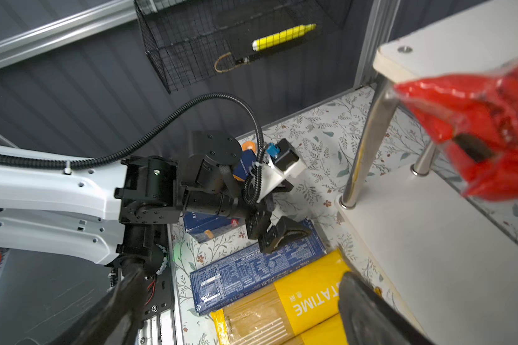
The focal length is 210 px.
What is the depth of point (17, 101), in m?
0.45
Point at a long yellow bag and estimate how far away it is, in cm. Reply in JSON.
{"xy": [283, 309], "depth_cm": 36.9}
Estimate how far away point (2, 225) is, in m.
0.26
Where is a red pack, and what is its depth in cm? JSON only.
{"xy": [486, 117], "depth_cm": 10.7}
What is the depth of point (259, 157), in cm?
30.2
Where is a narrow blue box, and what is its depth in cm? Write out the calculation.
Pixel: (247, 270)
Endpoints: (193, 296), (319, 237)
Apparent span = sqrt((319 - 193)**2 + (296 - 237)**2) = 139 px
Physical span ~ 26.8 cm
Distance = focal length * physical span / apparent span = 210 * 26.8 / 139 = 40.5 cm
